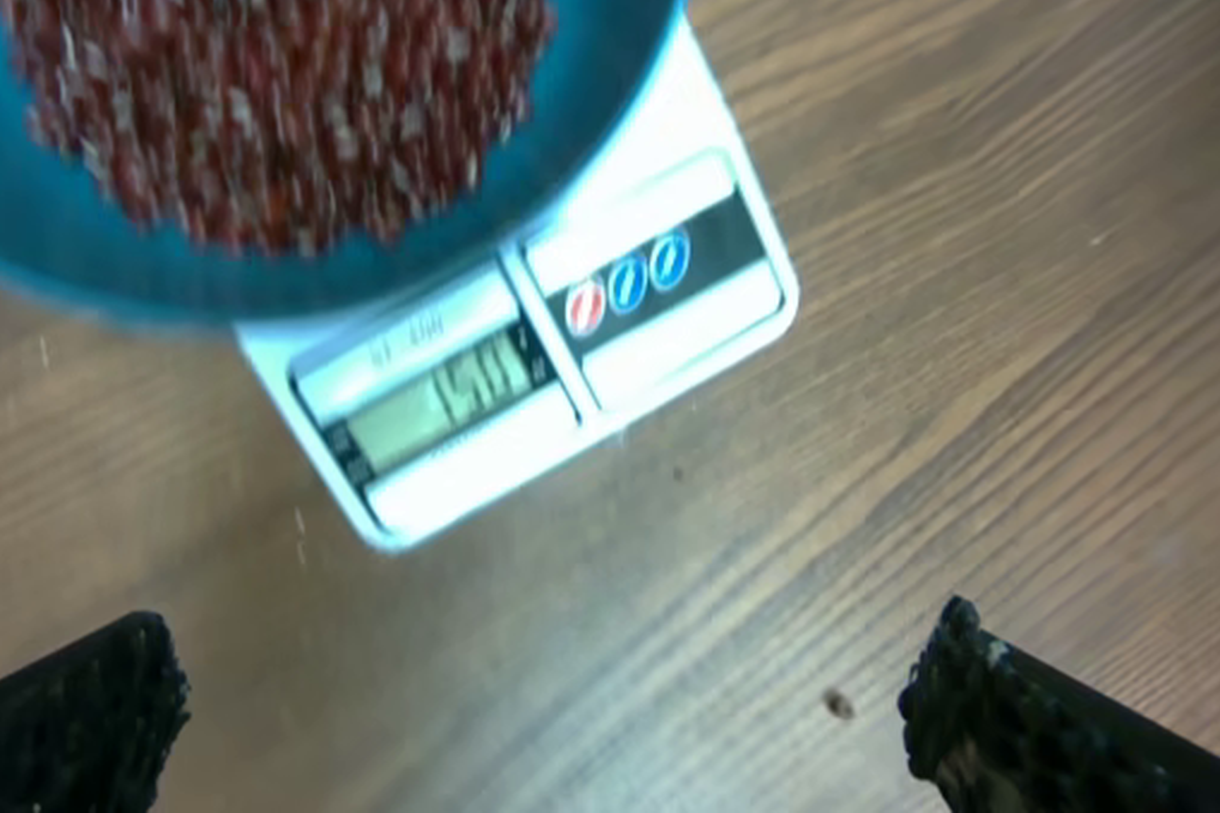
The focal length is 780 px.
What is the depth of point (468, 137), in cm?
18.8
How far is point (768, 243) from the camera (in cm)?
23.4
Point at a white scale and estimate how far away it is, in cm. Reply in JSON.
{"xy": [444, 392], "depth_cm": 22.4}
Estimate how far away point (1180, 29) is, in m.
0.271
